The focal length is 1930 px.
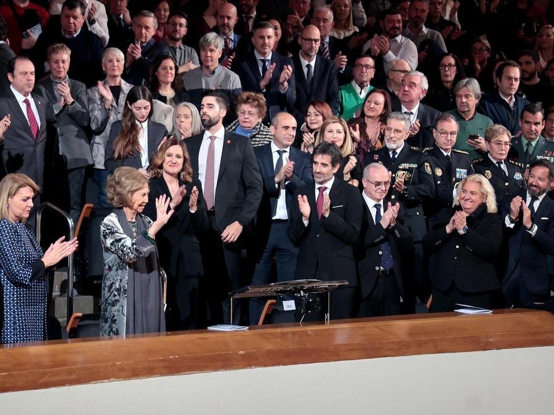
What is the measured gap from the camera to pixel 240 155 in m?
11.7

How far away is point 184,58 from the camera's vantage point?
14.2 metres

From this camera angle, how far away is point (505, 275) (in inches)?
474

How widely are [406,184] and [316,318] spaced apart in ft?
11.3

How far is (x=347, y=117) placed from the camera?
554 inches

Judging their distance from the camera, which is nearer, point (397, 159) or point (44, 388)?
point (44, 388)

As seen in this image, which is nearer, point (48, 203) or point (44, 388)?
point (44, 388)

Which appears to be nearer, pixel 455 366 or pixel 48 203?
pixel 455 366

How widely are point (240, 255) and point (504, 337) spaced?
12.1 feet

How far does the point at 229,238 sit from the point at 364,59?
328 centimetres

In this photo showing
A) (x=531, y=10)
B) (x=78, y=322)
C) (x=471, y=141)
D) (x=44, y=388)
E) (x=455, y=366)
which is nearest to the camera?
(x=44, y=388)

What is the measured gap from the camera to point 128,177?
9467mm

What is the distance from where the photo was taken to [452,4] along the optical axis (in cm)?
1822

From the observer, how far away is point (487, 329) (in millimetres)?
8213

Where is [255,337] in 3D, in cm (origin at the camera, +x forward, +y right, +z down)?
(745, -8, 50)

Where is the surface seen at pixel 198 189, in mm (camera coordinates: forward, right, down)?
(11366, -462, -105)

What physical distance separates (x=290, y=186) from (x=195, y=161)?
692 millimetres

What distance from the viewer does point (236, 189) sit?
1159 cm

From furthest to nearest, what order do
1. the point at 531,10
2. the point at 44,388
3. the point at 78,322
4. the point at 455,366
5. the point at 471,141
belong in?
the point at 531,10
the point at 471,141
the point at 78,322
the point at 455,366
the point at 44,388

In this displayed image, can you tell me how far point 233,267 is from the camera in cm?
1148

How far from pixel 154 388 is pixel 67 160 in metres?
5.39

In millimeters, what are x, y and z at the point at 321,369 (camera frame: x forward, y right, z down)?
(7485, 171, 630)

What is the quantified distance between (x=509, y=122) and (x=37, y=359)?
27.7 feet
